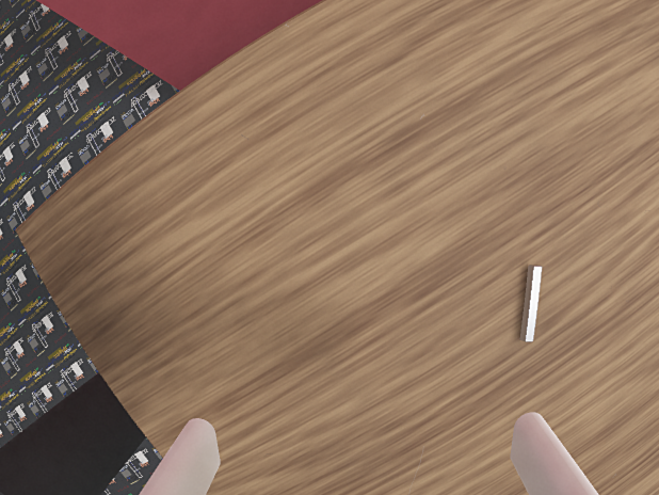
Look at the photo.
Centering the claw on the driver bit means moving it three inches to the right and zero inches up.
The arm brings its fingertips to the spot at (7, 491) by translating the gripper ten inches to the left, five inches down and four inches forward.
The off-center distance of the spot at (639, 84) from the gripper centerline is six inches to the right.
To be level with the driver bit, the gripper must still advance four inches.
From the fingertips, the distance to the spot at (289, 245) comes to five inches.
